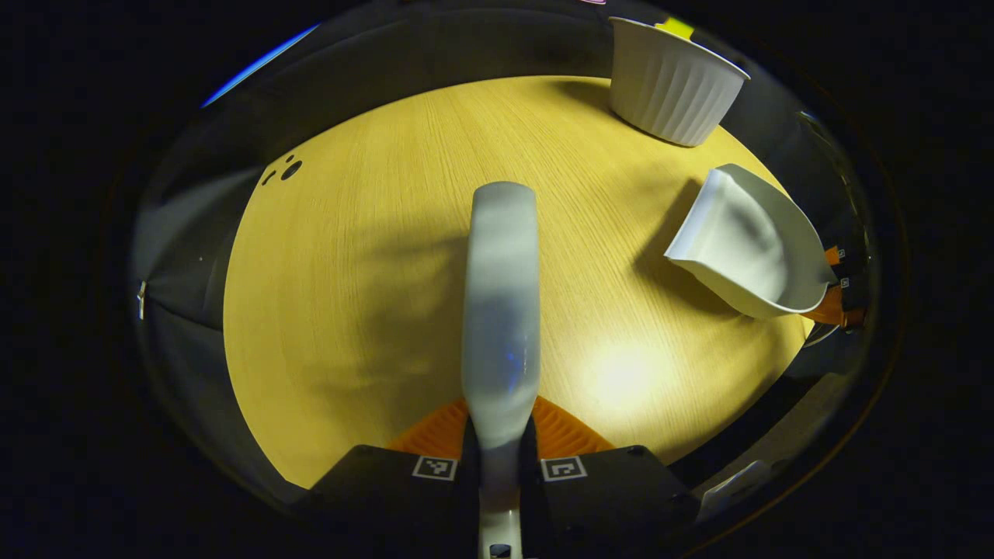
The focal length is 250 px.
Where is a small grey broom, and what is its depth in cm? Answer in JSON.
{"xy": [501, 311], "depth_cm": 9.7}
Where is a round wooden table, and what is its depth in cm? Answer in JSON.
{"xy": [349, 272], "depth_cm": 18.9}
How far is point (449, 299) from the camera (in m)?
0.175
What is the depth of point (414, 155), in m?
0.225
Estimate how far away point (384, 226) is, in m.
0.199
